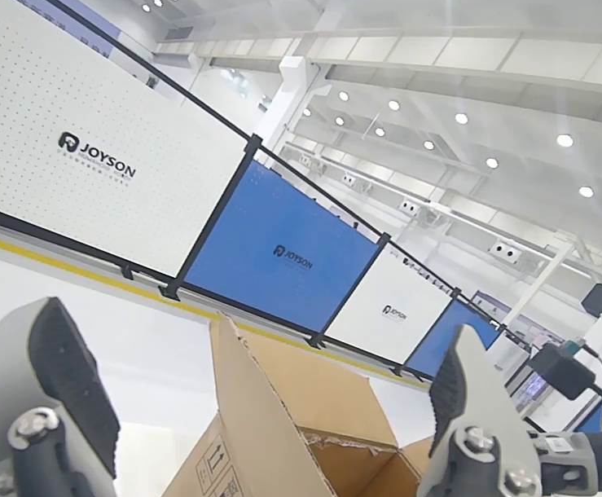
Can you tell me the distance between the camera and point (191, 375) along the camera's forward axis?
73.79 inches

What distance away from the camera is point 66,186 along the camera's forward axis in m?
2.056

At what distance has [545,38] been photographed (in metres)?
7.069

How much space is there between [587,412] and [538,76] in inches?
216.19

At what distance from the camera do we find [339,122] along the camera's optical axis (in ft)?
30.881

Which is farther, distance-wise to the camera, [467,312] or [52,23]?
[467,312]

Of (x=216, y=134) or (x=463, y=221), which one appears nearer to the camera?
(x=216, y=134)

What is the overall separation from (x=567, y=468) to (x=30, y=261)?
2297mm

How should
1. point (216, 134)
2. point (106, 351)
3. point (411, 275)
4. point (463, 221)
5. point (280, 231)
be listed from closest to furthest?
point (106, 351), point (216, 134), point (280, 231), point (411, 275), point (463, 221)

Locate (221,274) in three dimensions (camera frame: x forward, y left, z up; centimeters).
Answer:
(280.1, 56.8, -18.8)

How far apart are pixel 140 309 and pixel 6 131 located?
3.648ft

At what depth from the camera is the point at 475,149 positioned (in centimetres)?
907.7

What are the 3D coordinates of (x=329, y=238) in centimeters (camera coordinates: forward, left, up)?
(314.3, -22.3, 7.4)

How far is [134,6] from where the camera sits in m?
9.412

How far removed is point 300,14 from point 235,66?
1720 millimetres

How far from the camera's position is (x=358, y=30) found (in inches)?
337.87

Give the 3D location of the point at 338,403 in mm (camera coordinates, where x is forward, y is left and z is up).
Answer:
(506, -52, -208)

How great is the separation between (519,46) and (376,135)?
9.928 feet

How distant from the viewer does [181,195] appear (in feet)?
7.899

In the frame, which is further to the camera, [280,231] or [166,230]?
[280,231]

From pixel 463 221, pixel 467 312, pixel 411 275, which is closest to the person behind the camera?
pixel 411 275

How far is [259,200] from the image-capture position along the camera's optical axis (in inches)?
106.29

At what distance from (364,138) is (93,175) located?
308.18 inches
